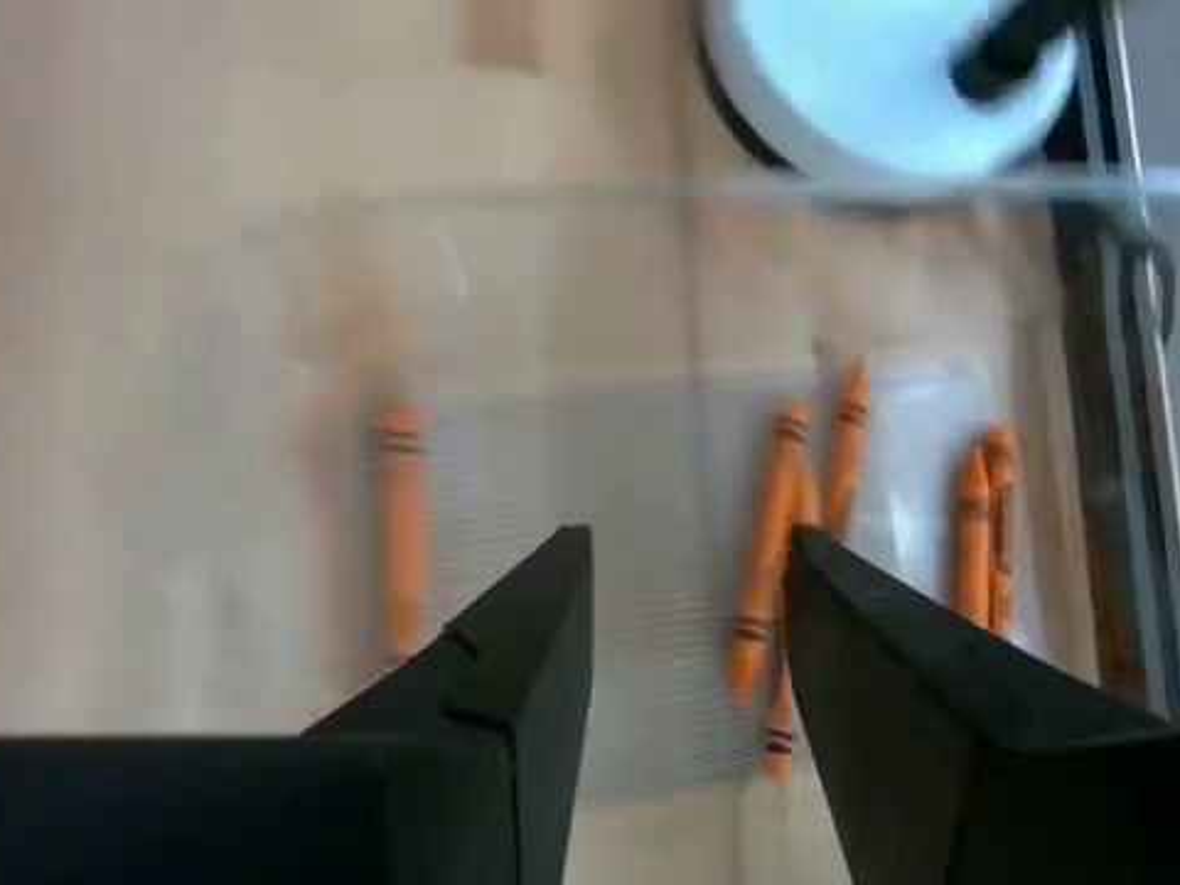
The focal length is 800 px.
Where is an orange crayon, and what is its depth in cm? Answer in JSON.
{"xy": [790, 428], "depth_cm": 25.5}
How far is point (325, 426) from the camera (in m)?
0.229
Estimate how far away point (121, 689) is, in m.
0.210
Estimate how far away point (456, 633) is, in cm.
7.4
